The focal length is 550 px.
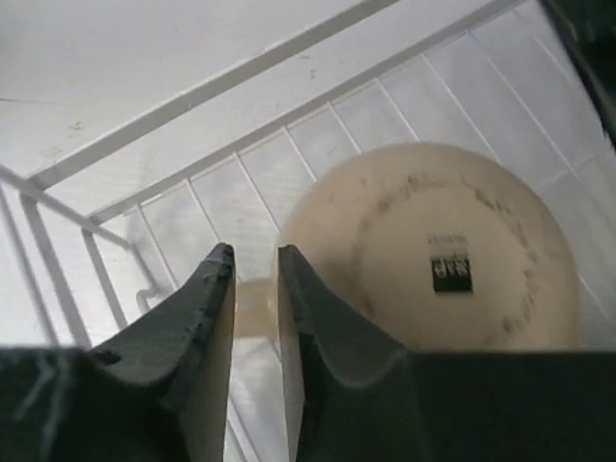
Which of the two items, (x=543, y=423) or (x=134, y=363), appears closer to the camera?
(x=543, y=423)

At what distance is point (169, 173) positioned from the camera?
0.301 m

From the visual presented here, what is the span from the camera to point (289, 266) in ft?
0.410

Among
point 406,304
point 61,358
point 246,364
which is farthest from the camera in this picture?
point 246,364

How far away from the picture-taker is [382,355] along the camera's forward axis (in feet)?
0.259

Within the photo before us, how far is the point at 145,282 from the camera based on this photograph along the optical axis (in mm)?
288

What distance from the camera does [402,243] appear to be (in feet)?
0.511

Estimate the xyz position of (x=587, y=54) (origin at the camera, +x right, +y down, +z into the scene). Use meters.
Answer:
(0.057, -0.036, 0.113)

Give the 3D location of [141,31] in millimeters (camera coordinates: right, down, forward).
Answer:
(-103, -123, 323)

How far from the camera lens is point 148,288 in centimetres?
28.7

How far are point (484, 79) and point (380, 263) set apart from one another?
0.666 feet

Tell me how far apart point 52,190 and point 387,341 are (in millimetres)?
269

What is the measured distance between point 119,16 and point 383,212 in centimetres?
25.3

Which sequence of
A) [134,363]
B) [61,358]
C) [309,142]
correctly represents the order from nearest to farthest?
[61,358]
[134,363]
[309,142]

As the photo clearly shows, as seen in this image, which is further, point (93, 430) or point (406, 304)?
point (406, 304)

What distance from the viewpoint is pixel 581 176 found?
0.989ft

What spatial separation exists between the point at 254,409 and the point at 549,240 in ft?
0.565

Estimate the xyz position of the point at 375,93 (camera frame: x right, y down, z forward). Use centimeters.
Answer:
(3.8, -7.9, 31.3)

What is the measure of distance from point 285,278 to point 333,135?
7.91 inches

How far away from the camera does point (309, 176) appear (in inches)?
11.89

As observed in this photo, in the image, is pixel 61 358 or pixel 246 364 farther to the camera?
pixel 246 364

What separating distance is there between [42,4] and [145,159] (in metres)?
0.133

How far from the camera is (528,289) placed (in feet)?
0.498
